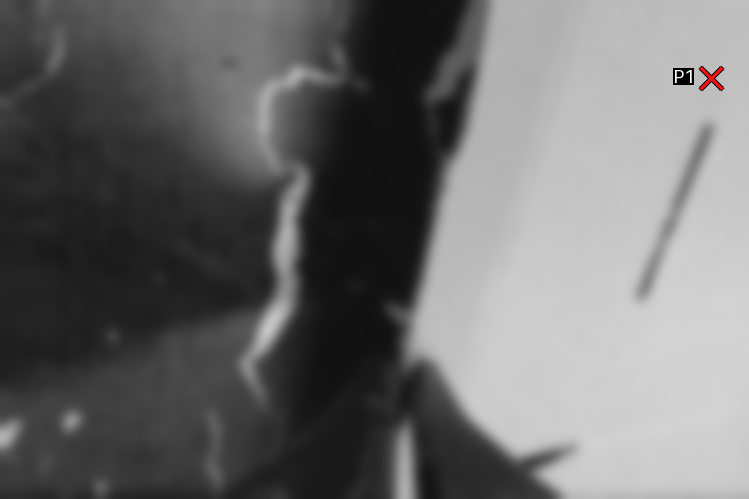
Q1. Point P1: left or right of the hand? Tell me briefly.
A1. In the photo, point P1 is found to the right of the gripper.

